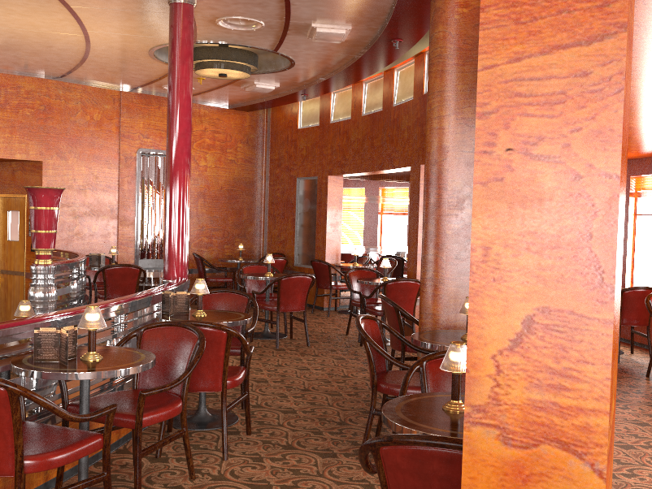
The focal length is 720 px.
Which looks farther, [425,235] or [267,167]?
[267,167]

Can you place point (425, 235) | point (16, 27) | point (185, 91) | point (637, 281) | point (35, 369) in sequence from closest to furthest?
point (35, 369), point (425, 235), point (185, 91), point (16, 27), point (637, 281)

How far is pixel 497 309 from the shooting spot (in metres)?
1.36

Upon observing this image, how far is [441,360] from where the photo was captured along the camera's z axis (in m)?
3.37

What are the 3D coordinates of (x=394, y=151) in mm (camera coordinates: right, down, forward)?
(858, -1161, 8963)

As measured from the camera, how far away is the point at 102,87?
10.4 meters

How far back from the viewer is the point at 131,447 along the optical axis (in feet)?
14.4

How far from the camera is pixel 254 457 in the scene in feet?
13.9

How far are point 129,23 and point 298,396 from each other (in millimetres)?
3921

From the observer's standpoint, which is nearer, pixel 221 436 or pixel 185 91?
pixel 221 436

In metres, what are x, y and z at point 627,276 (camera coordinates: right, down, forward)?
(3.72, 0.40, 8.77)

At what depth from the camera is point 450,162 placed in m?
4.90

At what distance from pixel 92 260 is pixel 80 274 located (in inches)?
30.1

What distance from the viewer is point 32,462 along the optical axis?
284 centimetres

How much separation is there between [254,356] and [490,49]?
6200 millimetres

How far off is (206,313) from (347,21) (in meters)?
3.12

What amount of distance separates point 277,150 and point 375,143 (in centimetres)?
305

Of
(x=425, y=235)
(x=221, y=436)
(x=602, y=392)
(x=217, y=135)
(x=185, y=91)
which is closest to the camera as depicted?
(x=602, y=392)

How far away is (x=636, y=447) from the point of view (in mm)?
4586

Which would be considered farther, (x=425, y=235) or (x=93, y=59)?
(x=93, y=59)

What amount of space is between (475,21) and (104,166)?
276 inches

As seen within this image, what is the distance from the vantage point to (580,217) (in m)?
1.29

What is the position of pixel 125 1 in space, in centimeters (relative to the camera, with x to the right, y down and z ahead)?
(-171, -208, 622)
